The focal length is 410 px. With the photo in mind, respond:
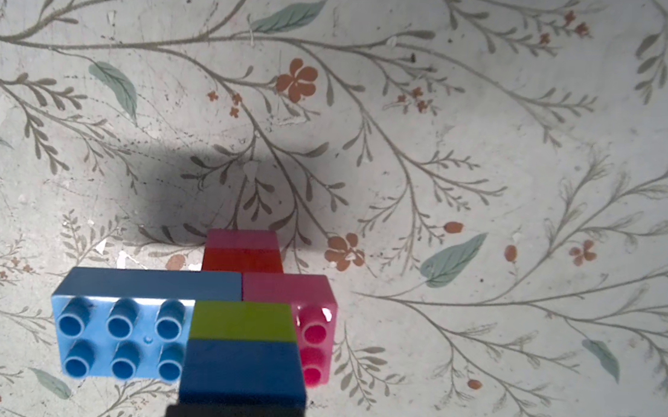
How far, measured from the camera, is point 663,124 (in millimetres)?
207

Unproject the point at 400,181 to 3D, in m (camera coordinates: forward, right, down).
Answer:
(0.191, 0.027, -0.011)

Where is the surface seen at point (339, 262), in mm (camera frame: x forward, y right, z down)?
(198, 0, 24)

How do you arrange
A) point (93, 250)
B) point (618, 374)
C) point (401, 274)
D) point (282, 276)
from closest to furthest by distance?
point (282, 276) → point (93, 250) → point (401, 274) → point (618, 374)

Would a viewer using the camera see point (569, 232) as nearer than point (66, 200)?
No

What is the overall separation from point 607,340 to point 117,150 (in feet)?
0.842

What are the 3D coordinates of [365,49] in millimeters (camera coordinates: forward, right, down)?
(170, 10, -59)

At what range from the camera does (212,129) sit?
0.166 metres

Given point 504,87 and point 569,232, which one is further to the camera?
point 569,232

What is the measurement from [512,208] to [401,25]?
0.092 meters

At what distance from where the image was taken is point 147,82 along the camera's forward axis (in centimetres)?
15.4

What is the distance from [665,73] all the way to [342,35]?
131 mm

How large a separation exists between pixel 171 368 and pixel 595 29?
0.201m

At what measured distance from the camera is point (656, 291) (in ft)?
0.776

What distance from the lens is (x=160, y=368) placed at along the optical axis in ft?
0.415

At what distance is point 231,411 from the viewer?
0.085 m

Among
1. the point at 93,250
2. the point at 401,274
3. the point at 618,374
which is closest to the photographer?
the point at 93,250

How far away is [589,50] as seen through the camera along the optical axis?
19.0 cm

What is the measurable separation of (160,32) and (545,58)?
0.503 feet

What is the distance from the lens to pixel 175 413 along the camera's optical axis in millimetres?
82

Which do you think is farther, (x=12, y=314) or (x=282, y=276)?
(x=12, y=314)

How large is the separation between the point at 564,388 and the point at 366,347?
111 millimetres

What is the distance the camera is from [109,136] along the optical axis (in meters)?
0.157
